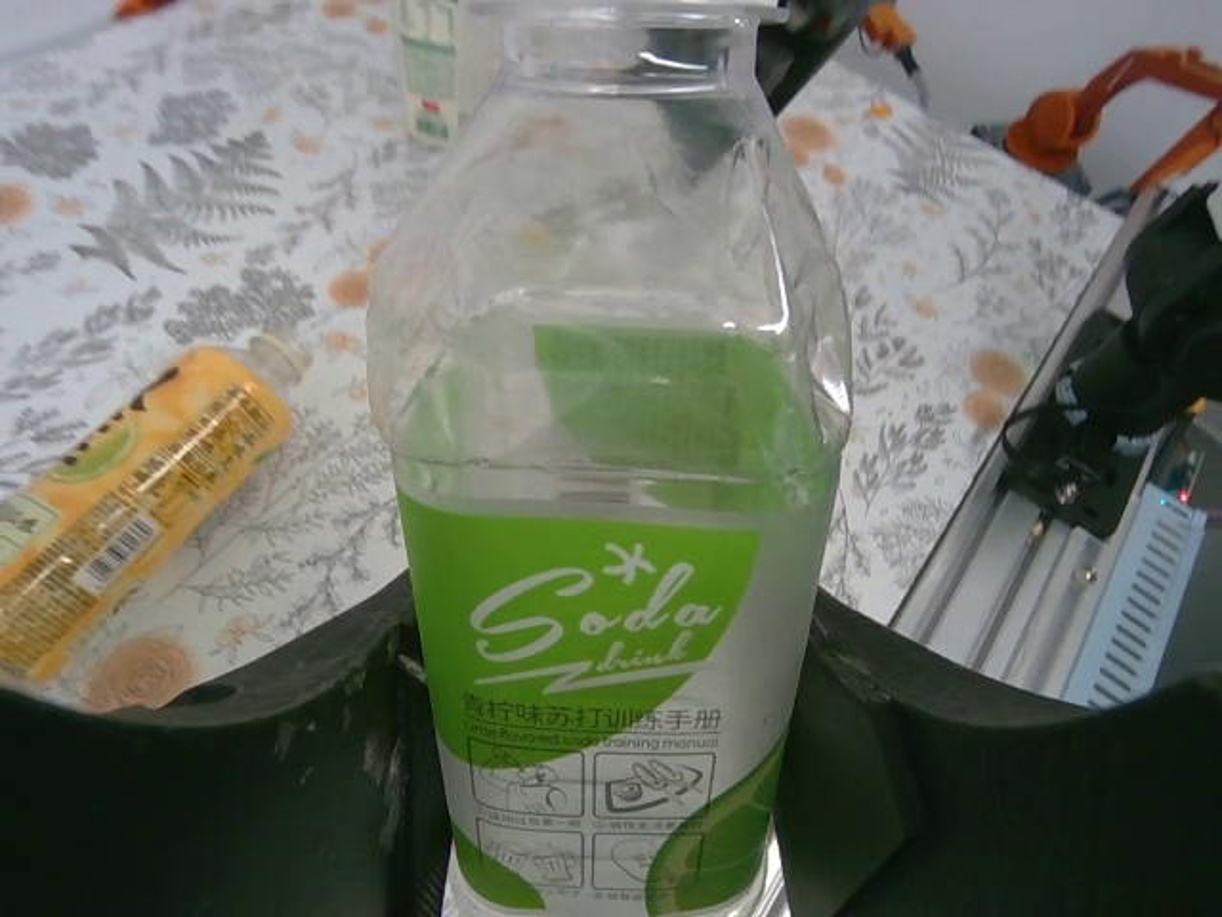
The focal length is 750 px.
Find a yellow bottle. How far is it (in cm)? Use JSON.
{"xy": [144, 499], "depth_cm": 32.0}
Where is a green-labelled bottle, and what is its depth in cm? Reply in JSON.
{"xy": [606, 629], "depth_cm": 8.4}
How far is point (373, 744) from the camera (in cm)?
8.4
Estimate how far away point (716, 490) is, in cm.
7.7
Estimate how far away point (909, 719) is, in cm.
6.7
